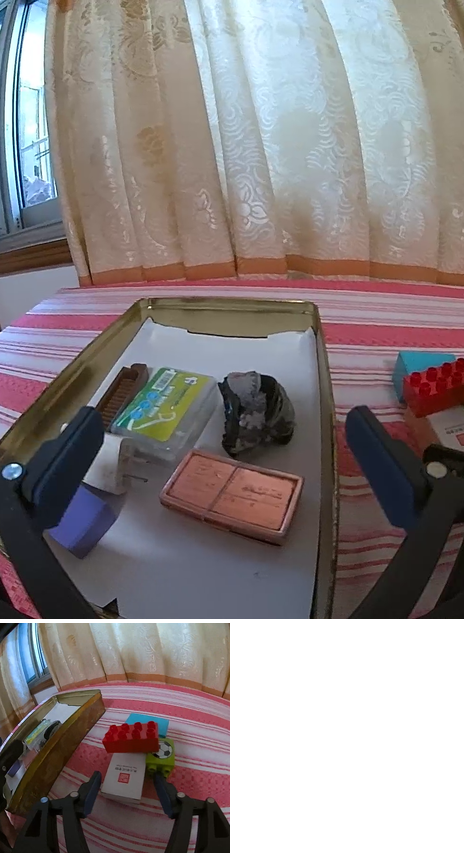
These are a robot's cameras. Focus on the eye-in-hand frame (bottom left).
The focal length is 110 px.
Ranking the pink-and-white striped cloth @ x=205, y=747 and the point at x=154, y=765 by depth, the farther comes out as the pink-and-white striped cloth @ x=205, y=747.
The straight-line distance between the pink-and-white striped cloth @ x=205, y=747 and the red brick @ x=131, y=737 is 133 millimetres.
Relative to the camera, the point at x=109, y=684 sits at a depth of 416 millimetres.
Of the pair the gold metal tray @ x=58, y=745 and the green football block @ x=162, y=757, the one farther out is the gold metal tray.
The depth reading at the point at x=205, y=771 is 107 millimetres.
